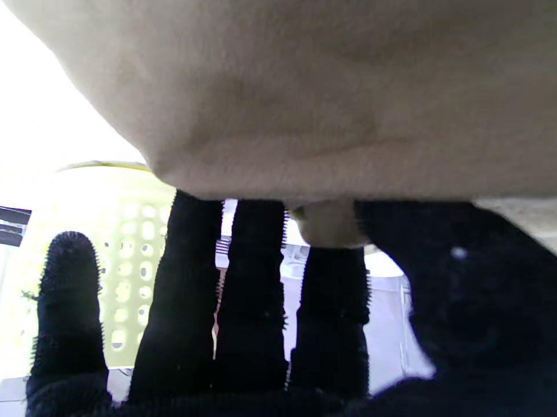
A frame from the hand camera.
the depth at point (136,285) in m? 0.243 metres.
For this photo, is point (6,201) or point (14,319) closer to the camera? Point (14,319).
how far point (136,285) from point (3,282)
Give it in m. 0.293 metres.
